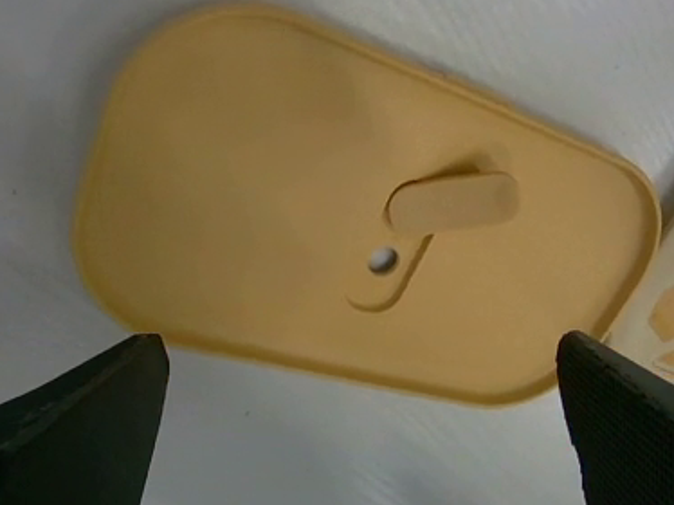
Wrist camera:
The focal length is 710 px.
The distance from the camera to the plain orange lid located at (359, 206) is 20.9 cm.
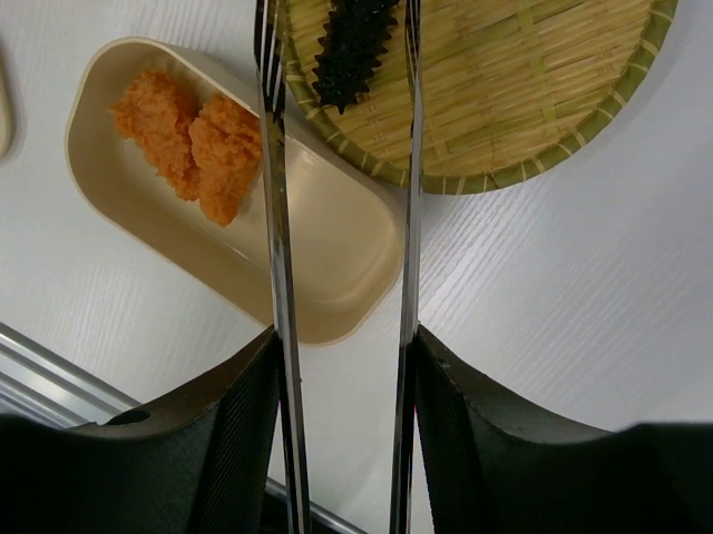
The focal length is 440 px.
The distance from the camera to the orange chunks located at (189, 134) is 22.1 cm.
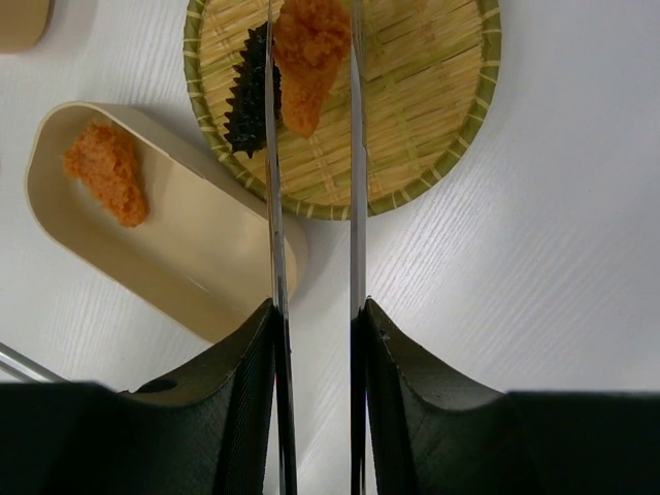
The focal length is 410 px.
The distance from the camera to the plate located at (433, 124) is 23.0 cm.
